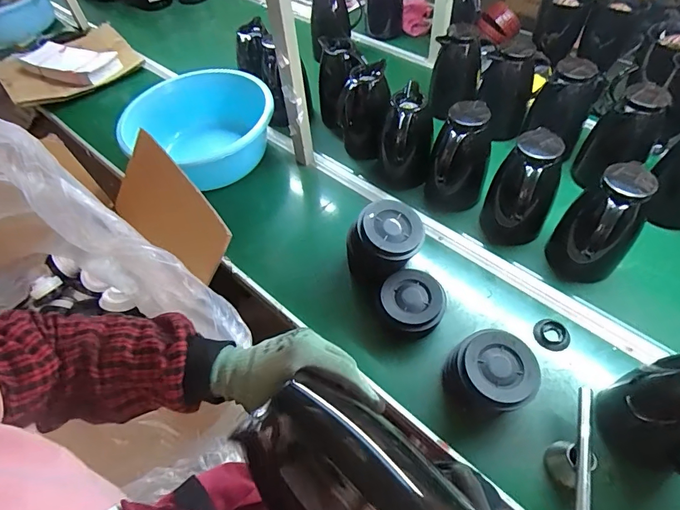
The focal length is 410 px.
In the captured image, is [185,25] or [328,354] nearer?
[328,354]

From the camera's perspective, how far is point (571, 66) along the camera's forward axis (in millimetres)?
940

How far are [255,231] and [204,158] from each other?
22.8 cm

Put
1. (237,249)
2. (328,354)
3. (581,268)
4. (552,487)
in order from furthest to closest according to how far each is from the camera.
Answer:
1. (237,249)
2. (581,268)
3. (552,487)
4. (328,354)

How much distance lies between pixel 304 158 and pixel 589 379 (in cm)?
79.5

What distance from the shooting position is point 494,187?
0.895 metres

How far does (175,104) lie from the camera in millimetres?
986

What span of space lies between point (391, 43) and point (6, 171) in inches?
44.97

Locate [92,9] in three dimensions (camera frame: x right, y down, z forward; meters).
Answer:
(-0.649, -0.644, 1.077)

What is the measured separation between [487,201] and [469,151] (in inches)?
4.97

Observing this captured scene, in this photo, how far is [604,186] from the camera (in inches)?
27.84

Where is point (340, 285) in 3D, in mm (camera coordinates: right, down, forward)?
(1, 72, 974)

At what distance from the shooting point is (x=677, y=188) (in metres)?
0.838

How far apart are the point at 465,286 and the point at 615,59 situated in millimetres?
829

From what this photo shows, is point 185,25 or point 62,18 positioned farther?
point 185,25

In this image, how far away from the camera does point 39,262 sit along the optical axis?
788 mm

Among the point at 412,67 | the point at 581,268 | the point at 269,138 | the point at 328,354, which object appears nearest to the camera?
the point at 328,354

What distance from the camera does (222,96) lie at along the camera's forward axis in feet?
3.315

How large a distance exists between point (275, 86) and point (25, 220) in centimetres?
60.3

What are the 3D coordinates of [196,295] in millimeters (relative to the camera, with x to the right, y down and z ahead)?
(-248, 71, 709)

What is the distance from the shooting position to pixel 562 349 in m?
0.767

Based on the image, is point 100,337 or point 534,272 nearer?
point 100,337

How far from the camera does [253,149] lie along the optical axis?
972 millimetres
